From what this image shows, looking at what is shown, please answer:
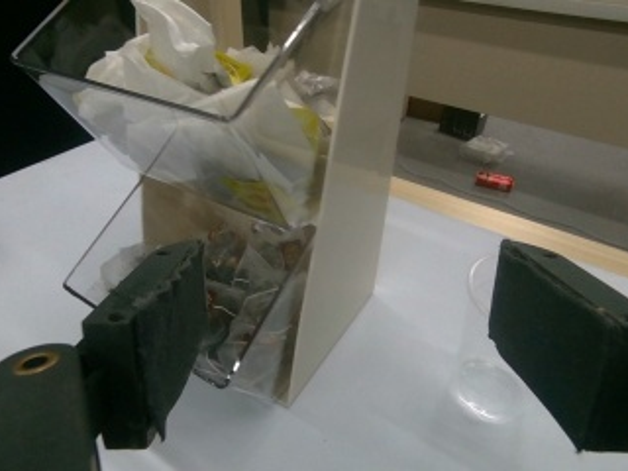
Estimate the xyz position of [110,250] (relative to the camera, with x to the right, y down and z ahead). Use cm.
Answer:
(-12.7, 0.9, 26.5)

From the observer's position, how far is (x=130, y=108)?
0.16 meters

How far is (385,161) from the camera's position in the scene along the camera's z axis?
0.27 m

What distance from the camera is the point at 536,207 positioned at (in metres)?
1.60

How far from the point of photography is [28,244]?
1.295ft

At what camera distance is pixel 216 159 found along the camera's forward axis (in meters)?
0.17

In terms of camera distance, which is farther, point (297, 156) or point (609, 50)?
point (609, 50)

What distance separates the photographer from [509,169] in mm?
1826

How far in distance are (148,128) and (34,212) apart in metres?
0.35

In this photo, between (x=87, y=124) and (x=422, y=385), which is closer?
(x=87, y=124)

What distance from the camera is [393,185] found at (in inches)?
20.56

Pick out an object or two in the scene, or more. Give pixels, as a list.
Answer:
- two-tier clear dispenser (285, 197)
- clear plastic cup (487, 362)

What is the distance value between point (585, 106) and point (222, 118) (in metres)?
1.50

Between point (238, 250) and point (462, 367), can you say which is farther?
point (238, 250)

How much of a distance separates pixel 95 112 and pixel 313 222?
11.1cm

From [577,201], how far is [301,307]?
1.75m

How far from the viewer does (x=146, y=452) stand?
0.25 metres

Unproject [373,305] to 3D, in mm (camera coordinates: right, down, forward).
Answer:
(48, 56, 344)
